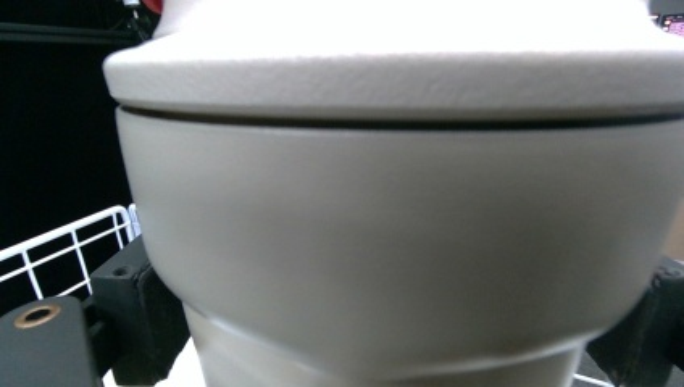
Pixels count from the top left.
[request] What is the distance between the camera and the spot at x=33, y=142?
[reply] 88.7 cm
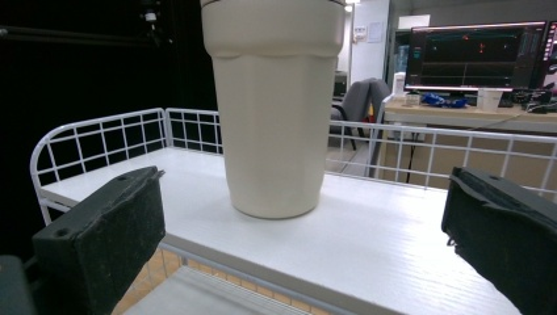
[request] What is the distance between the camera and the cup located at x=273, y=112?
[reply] 16.7 cm
